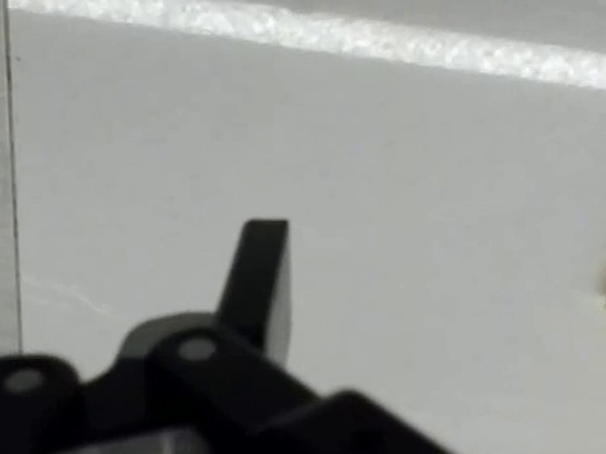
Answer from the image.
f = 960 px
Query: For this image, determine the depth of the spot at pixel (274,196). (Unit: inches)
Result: Roughly 9.2 in.
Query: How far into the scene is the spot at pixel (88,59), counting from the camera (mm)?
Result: I'd estimate 215 mm.
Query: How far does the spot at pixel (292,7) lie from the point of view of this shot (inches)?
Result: The depth is 8.0 in.
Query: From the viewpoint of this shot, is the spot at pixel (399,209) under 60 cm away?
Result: yes
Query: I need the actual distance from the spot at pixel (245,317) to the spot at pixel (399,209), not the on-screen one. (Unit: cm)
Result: Straight line: 11.0 cm.
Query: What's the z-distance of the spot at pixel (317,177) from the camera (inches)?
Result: 9.0 in, roughly.
